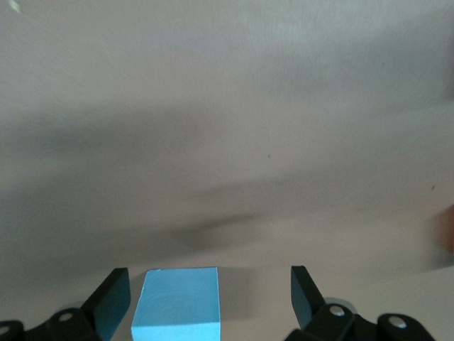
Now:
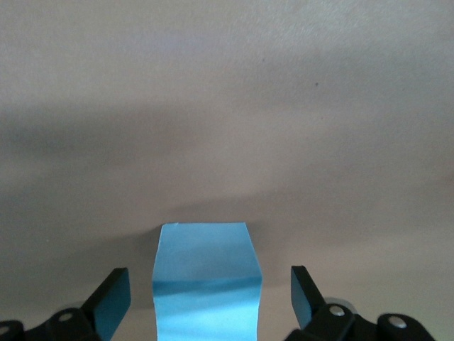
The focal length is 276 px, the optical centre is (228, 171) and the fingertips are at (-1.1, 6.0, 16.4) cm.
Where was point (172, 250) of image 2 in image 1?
[151, 297]
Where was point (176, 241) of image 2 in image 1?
[156, 288]
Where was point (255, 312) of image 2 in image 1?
out of view
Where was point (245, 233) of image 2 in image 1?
[214, 279]
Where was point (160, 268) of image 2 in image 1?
[140, 315]
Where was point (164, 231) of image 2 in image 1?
[148, 278]
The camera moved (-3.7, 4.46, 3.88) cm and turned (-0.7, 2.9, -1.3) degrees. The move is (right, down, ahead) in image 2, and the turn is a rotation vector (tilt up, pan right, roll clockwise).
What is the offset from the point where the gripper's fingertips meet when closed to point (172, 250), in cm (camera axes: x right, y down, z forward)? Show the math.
Match in image 1: (151, 297)
Lens distortion: small
With the camera's turn undone = (151, 297) rotated by (0.7, -2.9, 1.3) degrees = (133, 293)
Shift in y = 293 - 250 = 43 px
Pixels from centre = 293 - 171 = 122 px
Depth = (focal length * move down - pixels from centre * move ahead) / shift = (276 * 4.46 - 122 * 3.88) / 43 = (1230.96 - 473.36) / 43 = 757.6 / 43 = 17.6 cm
Right of the camera = (x - centre x) * depth / focal length = (172 - 228) * 17.6 / 276 = -3.6 cm
Down from the camera = (y - centre y) * depth / focal length = (250 - 171) * 17.6 / 276 = 5.0 cm
From the fingertips = (right, down, depth) - fingertips = (-3.6, 5.0, 17.6) - (-1.1, 6.0, 16.4) = (-2.5, -1.0, 1.2) cm
Would closing now pinch that exact spot? maybe
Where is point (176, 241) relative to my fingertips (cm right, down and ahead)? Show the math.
Match in image 1: (156, 288)
Lens distortion: small
With the camera's turn undone = (156, 288) rotated by (0.7, -2.9, 1.3) degrees = (139, 284)
Shift in y = 284 - 241 = 43 px
Pixels from centre = 284 - 171 = 113 px
Depth = (focal length * move down - pixels from centre * move ahead) / shift = (276 * 4.46 - 113 * 3.88) / 43 = (1230.96 - 438.44) / 43 = 792.52 / 43 = 18.4 cm
Right of the camera = (x - centre x) * depth / focal length = (176 - 228) * 18.4 / 276 = -3.5 cm
Down from the camera = (y - centre y) * depth / focal length = (241 - 171) * 18.4 / 276 = 4.7 cm
From the fingertips = (right, down, depth) - fingertips = (-3.5, 4.7, 18.4) - (-1.1, 6.0, 16.4) = (-2.4, -1.3, 2.0) cm
Would closing now pinch that exact spot? no
